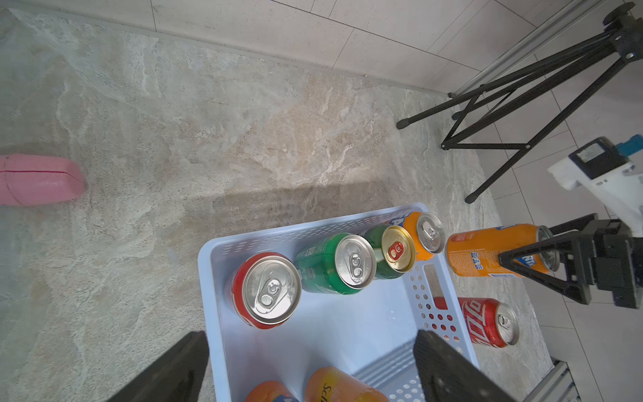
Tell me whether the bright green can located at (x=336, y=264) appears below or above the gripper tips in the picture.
Above

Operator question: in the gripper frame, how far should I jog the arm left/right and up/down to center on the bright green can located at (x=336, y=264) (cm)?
2.4 right; 5.9 down

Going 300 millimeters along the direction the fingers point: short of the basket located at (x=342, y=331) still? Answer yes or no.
No

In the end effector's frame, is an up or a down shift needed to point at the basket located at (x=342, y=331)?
down

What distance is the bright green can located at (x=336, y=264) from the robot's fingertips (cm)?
13.3

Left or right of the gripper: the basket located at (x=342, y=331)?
right

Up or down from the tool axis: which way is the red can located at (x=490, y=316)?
down

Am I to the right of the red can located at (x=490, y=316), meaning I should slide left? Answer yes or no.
No

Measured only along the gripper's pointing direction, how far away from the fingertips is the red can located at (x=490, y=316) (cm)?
15.7

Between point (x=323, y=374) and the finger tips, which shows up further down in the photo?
Point (x=323, y=374)

